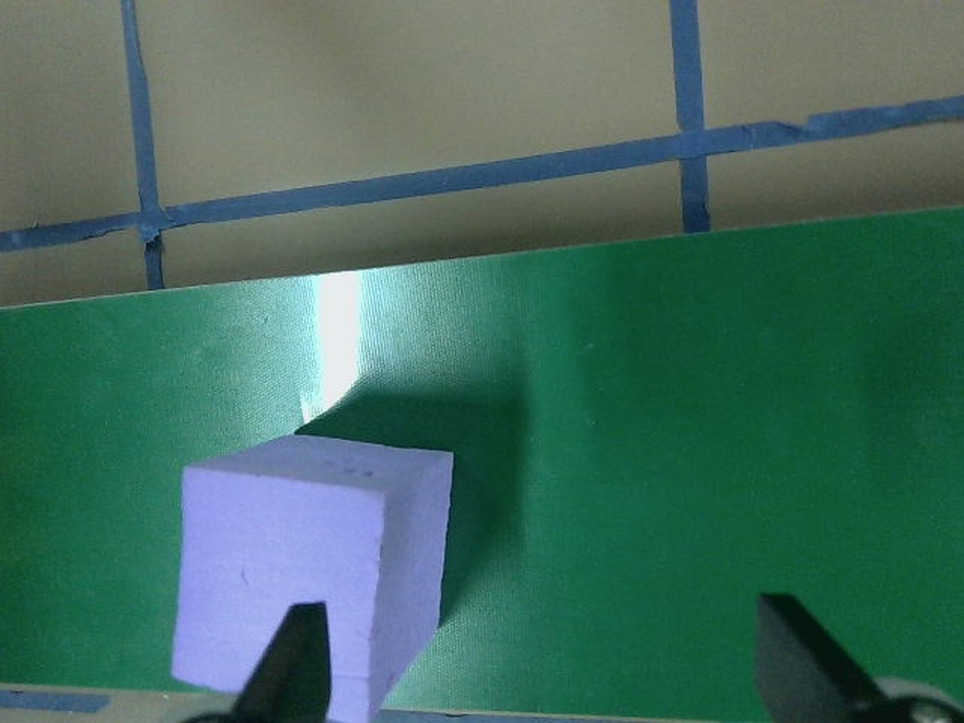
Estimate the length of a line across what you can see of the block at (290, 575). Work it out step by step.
Real size ≈ 7.8 cm
Opposite edges: (180, 566), (439, 589)
Apparent size = √((439 − 180)² + (589 − 566)²) = 260 px
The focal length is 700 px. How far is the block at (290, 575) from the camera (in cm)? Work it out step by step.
Distance = focal length × real size / apparent size = 700 × 7.8 / 260 = 21.0 cm
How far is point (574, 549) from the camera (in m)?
0.223
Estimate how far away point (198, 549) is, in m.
0.199
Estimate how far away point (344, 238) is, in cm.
30.5
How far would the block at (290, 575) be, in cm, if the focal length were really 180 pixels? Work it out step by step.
Distance = focal length × real size / apparent size = 180 × 7.8 / 260 = 5.4 cm
